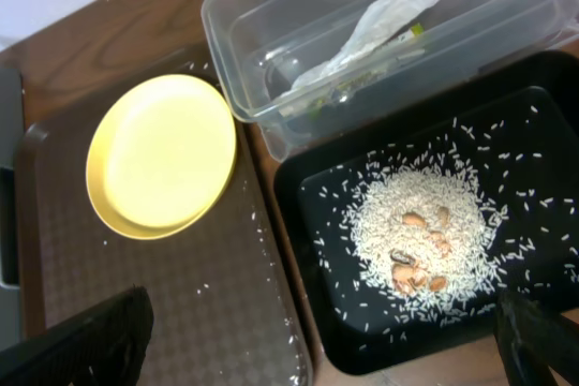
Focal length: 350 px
Query: Camera view: the yellow plate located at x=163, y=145 left or right of the gripper?
A. right
B. left
Result: B
Query: How much reach is still needed along the approach axis to get level with the brown tray located at x=227, y=341?
A. 0.41 m
B. 0.17 m
C. 0.10 m
D. 0.26 m
Result: B
Query: To center the brown tray located at x=227, y=341 on the gripper's axis, what sideways and vertical motion is required?
A. left: 0.09 m, up: 0.19 m
B. left: 0.09 m, down: 0.19 m
C. right: 0.09 m, down: 0.19 m
D. right: 0.09 m, up: 0.19 m
Result: B
Query: How far do the fingertips need to slide left or right to match up with the black tray located at x=575, y=132?
A. left: 0.22 m
B. right: 0.22 m
Result: B
